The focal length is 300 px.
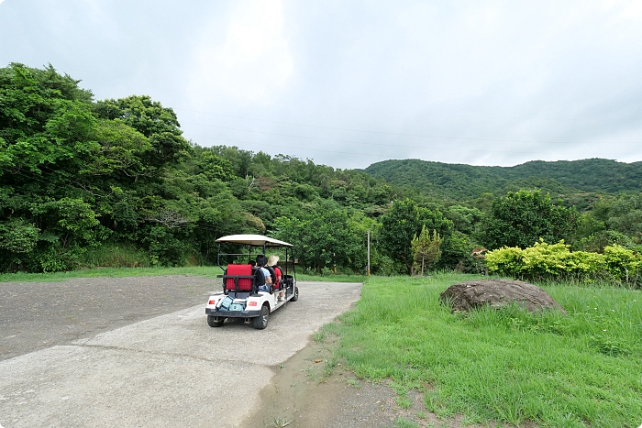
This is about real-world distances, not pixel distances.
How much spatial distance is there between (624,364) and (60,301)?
1114cm

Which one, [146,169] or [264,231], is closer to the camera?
[146,169]

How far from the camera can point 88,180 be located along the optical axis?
1786 cm

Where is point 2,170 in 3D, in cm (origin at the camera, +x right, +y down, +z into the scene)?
(-1428, -193, 1343)

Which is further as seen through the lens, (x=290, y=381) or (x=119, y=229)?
(x=119, y=229)

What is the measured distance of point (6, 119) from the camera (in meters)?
14.3

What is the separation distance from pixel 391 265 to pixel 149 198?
2088 centimetres

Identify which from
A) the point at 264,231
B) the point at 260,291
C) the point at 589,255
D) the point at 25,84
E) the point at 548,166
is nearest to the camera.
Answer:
the point at 260,291

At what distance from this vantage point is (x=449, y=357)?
3.60 meters

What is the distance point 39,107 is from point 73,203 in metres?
5.39

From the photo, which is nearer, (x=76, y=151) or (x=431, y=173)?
(x=76, y=151)

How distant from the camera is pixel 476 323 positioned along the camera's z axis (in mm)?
4859

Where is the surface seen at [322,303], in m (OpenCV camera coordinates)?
(0.04, 2.53, 8.45)

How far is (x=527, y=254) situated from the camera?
29.3 feet

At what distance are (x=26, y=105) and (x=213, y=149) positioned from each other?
138ft

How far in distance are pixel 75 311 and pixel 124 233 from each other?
15157 millimetres

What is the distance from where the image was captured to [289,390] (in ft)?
10.8

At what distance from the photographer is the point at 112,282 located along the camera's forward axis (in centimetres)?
1183

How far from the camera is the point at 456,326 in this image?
15.8 ft

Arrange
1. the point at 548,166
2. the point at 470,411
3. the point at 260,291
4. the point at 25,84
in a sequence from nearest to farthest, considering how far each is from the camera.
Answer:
the point at 470,411 → the point at 260,291 → the point at 25,84 → the point at 548,166

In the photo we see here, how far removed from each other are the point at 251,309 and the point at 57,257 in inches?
602

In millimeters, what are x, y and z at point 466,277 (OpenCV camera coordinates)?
(5984, 2605, 12336)

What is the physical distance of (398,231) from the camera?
22.7 meters
